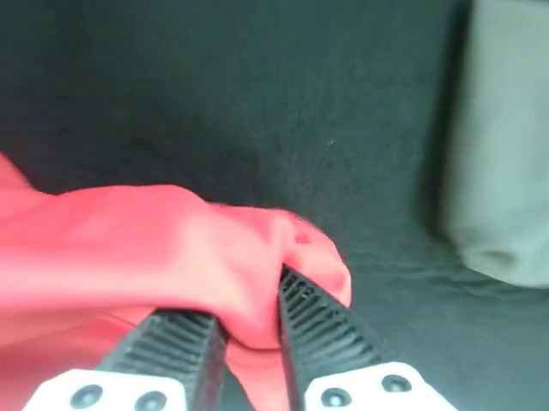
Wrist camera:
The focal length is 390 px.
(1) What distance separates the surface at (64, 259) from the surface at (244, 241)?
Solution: 4.8 centimeters
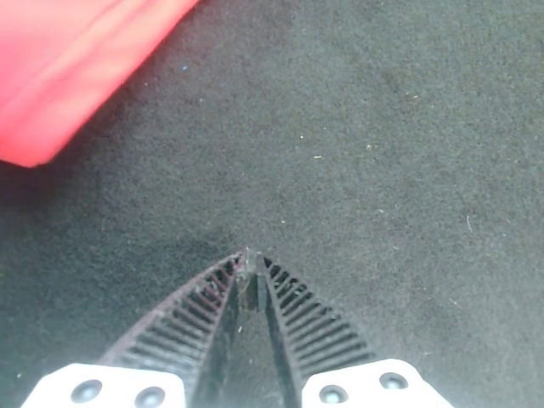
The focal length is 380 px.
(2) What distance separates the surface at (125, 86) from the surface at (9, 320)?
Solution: 10.6 centimeters
